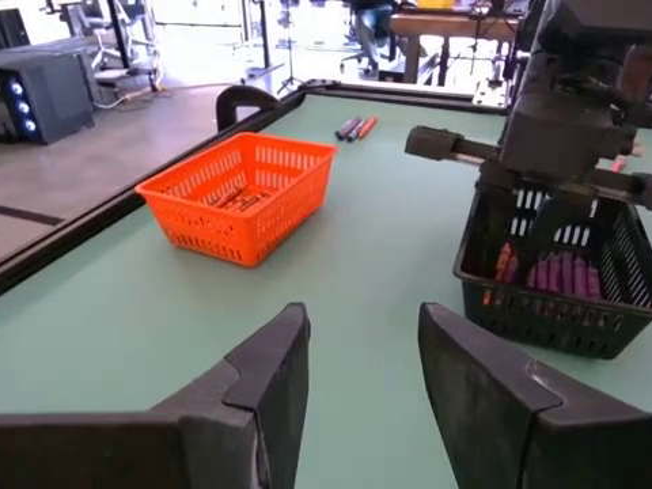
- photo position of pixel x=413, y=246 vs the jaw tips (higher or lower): Higher
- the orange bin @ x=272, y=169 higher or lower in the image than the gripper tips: Higher
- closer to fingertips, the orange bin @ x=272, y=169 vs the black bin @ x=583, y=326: The black bin
